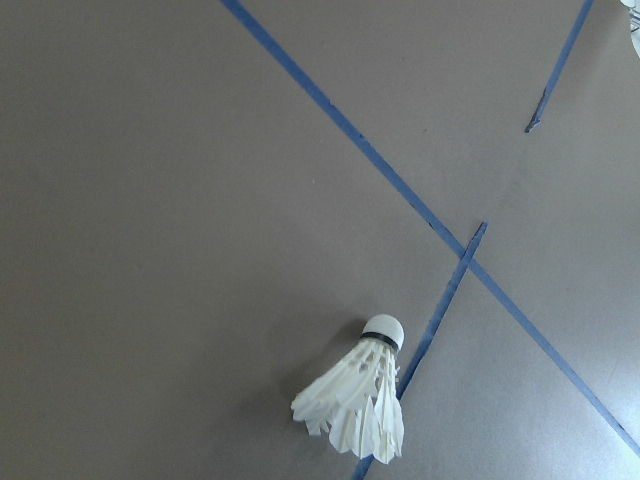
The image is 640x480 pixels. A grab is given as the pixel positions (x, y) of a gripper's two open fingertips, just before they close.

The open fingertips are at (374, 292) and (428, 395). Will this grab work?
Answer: No

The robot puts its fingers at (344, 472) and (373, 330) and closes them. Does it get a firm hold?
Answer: No

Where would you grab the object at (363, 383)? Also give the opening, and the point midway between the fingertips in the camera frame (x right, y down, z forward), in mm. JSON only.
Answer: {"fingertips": [[290, 387], [402, 394]], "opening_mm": 89, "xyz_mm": [20, 91, 298]}

